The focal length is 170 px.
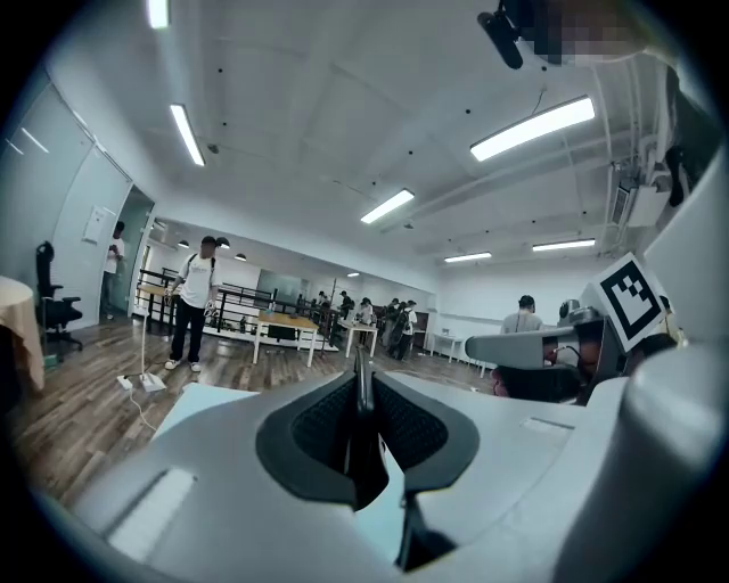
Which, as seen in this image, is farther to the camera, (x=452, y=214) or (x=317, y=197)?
(x=317, y=197)

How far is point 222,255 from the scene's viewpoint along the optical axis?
584.6 cm

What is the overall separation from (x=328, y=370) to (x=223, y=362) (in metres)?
1.62

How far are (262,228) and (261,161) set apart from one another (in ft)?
4.41

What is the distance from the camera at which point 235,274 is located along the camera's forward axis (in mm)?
6137

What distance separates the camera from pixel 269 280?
6.93 meters

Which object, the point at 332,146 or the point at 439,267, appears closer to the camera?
the point at 332,146

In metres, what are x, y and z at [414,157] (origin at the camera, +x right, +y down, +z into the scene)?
(0.760, -1.993, 2.172)

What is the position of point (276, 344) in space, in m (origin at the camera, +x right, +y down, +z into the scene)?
(-1.815, 1.156, 3.236)

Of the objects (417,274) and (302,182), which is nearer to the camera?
(302,182)

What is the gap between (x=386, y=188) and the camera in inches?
117.54

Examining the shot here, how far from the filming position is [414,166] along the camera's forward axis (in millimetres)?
2339

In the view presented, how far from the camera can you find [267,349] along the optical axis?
292.5cm

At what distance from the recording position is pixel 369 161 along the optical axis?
2.42m

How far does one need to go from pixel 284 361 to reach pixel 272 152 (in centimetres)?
367.6

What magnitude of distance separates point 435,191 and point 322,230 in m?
2.52

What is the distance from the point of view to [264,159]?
2.52 metres

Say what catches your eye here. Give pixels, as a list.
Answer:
- white shirt (193, 302)
